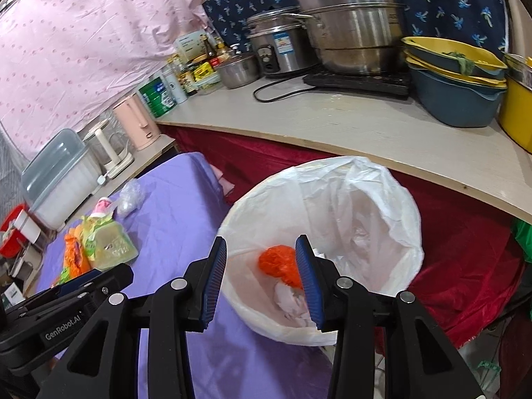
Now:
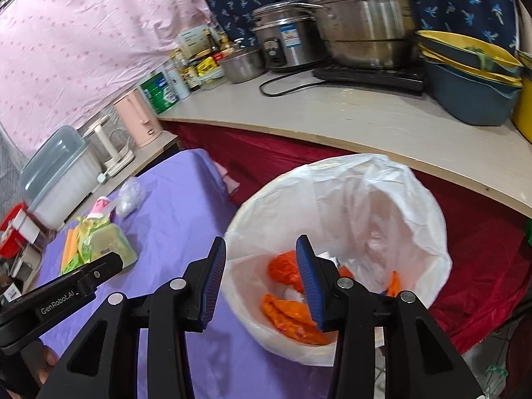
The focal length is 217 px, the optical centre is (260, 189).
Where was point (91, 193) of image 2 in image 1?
[91, 194]
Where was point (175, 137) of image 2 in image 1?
[172, 140]
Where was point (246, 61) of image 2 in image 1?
[241, 67]
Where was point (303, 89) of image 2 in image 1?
[294, 95]
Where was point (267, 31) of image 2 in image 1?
[261, 38]
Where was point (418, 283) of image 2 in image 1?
[393, 272]
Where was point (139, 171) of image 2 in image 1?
[138, 173]
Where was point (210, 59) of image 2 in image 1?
[207, 64]
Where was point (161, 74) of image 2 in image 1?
[159, 79]
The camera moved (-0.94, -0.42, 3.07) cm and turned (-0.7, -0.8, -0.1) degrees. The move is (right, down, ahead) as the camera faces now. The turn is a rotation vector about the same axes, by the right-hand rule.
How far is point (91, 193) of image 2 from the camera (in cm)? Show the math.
Same point in image 1: (91, 194)
Lens distortion: too large to triangulate
Depth: about 70.2 cm
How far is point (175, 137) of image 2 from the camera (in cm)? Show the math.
Same point in image 1: (172, 140)
Lens distortion: too large to triangulate
Depth: about 75.4 cm
